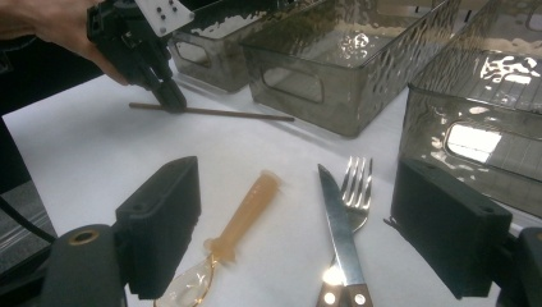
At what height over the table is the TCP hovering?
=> roughly 4.2 in
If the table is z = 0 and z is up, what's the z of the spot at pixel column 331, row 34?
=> roughly 0.7 in
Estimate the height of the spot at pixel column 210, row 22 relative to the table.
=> roughly 2.0 in
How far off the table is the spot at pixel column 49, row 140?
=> roughly 0.0 in
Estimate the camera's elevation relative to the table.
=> roughly 7.4 in
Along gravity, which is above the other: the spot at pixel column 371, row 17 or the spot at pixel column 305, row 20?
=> the spot at pixel column 305, row 20
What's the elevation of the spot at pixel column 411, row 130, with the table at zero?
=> roughly 1.6 in
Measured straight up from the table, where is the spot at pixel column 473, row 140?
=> roughly 1.7 in
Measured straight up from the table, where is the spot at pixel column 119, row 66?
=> roughly 3.2 in
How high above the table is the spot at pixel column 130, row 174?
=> roughly 0.0 in
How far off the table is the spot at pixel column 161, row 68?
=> roughly 2.3 in
